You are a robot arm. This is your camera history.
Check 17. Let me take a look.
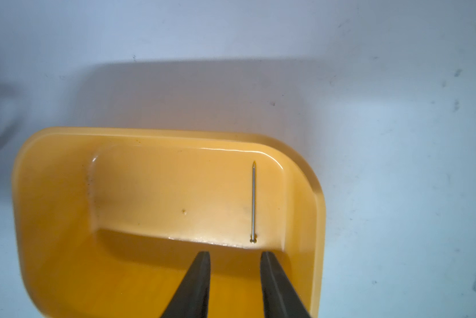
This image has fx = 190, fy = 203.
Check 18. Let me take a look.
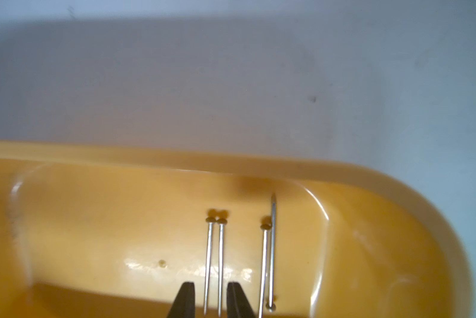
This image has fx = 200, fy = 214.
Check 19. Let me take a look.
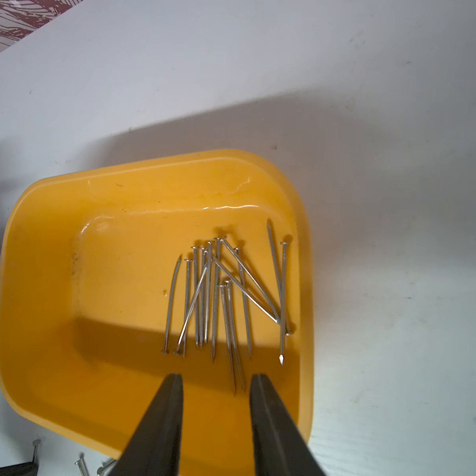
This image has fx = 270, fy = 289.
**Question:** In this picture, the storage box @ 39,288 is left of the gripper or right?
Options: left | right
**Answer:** left

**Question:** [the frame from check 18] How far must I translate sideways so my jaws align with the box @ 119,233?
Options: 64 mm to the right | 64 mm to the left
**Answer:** 64 mm to the left

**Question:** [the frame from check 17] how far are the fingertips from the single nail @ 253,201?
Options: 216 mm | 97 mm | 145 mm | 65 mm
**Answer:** 97 mm

